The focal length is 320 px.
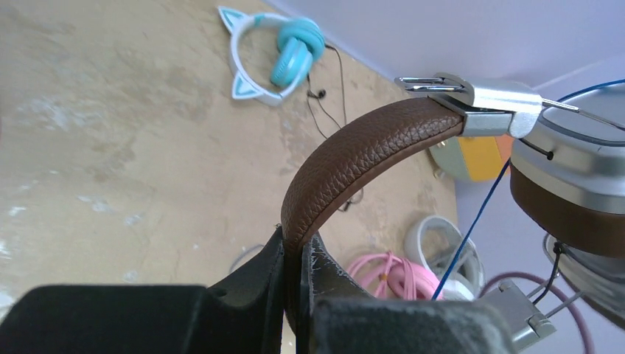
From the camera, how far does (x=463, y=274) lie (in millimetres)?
700

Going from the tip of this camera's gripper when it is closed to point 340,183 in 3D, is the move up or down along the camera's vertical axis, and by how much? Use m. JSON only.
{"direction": "up", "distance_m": 0.024}

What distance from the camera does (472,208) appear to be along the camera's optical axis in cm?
89.6

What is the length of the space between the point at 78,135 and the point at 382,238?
1.799ft

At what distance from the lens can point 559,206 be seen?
12.8 centimetres

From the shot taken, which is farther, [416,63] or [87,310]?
[416,63]

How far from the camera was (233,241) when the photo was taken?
18.46 inches

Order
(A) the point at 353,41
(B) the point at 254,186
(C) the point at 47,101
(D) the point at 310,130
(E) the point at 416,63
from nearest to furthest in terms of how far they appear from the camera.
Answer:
1. (C) the point at 47,101
2. (B) the point at 254,186
3. (D) the point at 310,130
4. (A) the point at 353,41
5. (E) the point at 416,63

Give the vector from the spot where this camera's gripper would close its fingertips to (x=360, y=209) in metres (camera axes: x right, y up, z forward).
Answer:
(0.097, -0.034, 0.502)

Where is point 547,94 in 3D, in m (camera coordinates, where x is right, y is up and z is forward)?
(0.596, 0.221, 0.812)

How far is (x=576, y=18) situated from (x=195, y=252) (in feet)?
2.76

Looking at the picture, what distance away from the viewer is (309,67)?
55.3 cm

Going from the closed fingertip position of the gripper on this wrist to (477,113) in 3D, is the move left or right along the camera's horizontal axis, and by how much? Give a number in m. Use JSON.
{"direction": "right", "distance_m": 0.060}

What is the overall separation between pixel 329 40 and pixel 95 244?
23.46 inches

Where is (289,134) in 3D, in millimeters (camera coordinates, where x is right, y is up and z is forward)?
(-51, 83, 579)

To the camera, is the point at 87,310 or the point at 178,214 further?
the point at 178,214

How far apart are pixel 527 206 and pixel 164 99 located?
46.0 centimetres

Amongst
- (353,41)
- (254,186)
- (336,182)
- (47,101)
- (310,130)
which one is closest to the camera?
(336,182)

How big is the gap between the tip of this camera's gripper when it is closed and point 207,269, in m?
0.34

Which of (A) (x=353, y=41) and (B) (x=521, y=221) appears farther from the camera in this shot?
(B) (x=521, y=221)

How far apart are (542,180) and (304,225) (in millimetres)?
101

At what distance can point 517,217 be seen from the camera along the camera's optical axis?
798 millimetres

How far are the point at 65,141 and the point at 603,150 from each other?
0.48 metres

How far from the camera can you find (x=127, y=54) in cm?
43.5

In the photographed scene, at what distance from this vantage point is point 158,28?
0.47 meters

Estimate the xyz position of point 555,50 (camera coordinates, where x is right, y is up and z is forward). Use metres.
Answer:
(0.544, 0.295, 0.715)

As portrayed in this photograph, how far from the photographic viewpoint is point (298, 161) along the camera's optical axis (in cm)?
57.8
